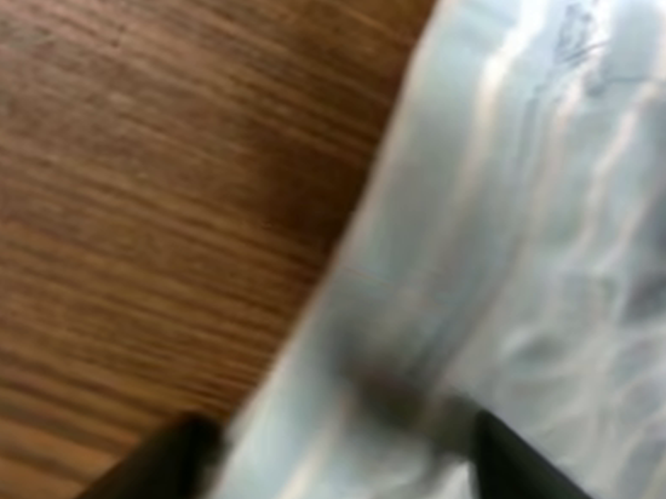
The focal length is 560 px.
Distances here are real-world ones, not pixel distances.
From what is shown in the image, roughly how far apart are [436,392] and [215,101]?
63mm

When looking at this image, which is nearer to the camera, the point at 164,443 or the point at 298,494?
the point at 164,443

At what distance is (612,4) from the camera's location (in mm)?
80

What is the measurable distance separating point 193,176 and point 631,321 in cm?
8.1

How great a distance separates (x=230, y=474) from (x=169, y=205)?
5.1cm

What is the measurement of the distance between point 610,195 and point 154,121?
73 mm

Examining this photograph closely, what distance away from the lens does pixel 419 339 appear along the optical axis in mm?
96

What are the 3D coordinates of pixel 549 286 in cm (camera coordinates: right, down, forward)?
(3.8, 0.7, 9.6)

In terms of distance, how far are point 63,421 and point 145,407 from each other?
0.014m

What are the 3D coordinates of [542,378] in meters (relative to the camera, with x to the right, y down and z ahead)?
(0.039, 0.024, 0.102)

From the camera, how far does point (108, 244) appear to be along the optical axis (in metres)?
0.085

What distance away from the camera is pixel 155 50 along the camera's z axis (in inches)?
3.04

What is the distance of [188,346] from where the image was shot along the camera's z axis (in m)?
0.092

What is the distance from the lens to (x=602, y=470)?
0.365 feet

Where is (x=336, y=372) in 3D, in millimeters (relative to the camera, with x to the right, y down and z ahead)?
(1, 21, 96)

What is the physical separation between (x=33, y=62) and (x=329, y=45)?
4.1 centimetres

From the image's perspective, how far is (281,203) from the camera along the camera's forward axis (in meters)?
0.086

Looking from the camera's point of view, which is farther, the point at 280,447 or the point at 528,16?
the point at 280,447

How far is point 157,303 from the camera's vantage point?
89 mm

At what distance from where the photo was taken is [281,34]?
0.078 m

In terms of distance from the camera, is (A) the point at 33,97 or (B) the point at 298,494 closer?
(A) the point at 33,97
